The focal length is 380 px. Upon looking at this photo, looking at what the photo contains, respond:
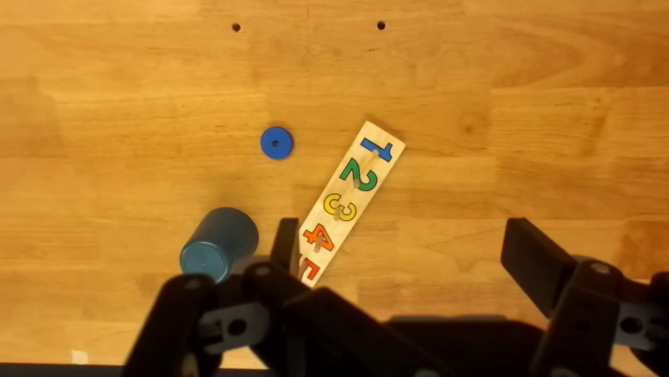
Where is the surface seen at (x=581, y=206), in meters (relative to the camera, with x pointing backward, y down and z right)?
(-0.456, 0.020, 0.293)

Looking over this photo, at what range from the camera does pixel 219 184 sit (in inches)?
18.99

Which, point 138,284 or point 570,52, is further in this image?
point 138,284

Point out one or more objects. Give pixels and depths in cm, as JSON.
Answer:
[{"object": "cup", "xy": [222, 237], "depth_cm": 42.1}, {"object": "flat disc", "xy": [277, 142], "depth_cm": 46.6}, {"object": "tabletop", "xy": [470, 79], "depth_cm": 42.9}, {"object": "number board", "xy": [345, 207], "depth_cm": 47.1}]

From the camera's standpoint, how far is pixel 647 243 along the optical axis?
1.513 feet

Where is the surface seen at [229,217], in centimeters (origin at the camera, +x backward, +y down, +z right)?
(-46.8, 3.3, -12.9)

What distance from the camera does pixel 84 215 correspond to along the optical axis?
0.507 metres

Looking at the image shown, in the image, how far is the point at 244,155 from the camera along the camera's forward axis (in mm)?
471

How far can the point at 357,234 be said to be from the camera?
19.12 inches

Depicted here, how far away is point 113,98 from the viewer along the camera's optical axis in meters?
0.464

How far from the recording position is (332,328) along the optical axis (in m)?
0.083

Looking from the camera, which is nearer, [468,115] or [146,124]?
[468,115]

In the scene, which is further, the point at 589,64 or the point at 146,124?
the point at 146,124

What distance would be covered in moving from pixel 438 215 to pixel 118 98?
0.414m

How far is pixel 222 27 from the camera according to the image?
43.4 centimetres

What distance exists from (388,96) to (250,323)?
369 millimetres

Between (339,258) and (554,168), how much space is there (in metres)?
0.279

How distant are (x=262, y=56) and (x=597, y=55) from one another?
366 millimetres
